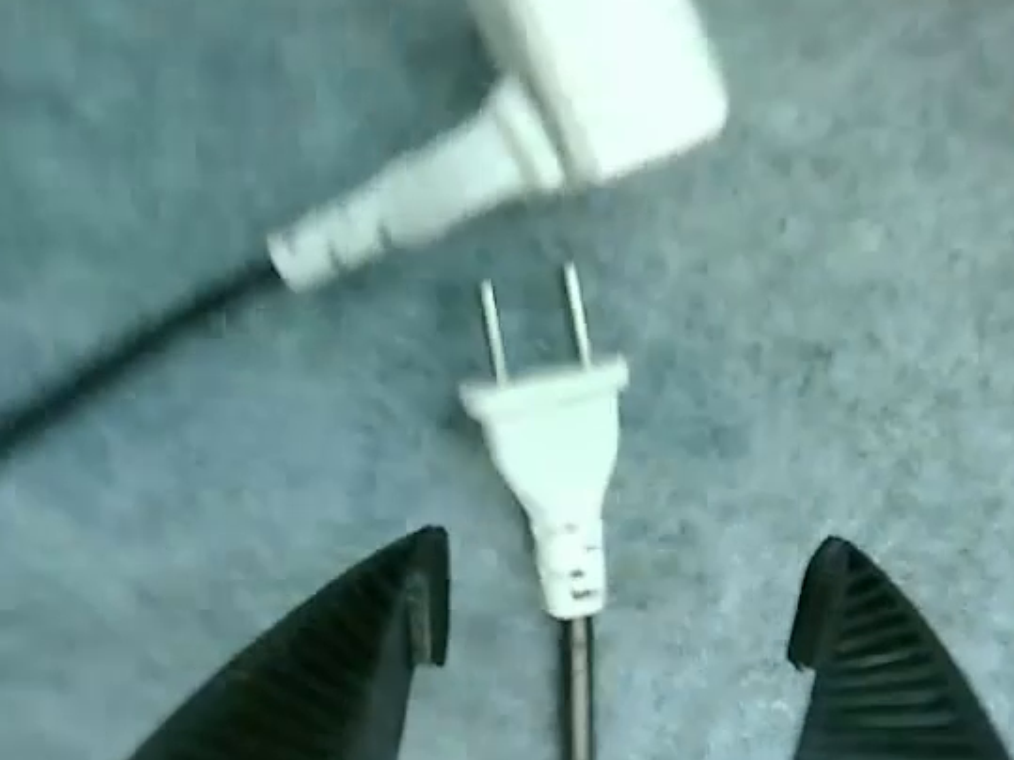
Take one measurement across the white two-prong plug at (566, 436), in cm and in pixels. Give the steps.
Actual size ≈ 2.0 cm
Edges: (495, 466), (617, 416)
Size in pixels = √((617 − 495)² + (466 − 416)²) = 132 px
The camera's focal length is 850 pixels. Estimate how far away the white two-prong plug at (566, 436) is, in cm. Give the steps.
Depth = focal length × actual size ÷ size in pixels = 850 × 2.0 ÷ 132 = 12.9 cm
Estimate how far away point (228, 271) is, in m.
0.125
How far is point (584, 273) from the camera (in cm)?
13.6
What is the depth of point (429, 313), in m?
0.131
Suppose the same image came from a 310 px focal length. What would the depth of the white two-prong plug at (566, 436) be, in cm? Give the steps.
Depth = focal length × actual size ÷ size in pixels = 310 × 2.0 ÷ 132 = 4.7 cm
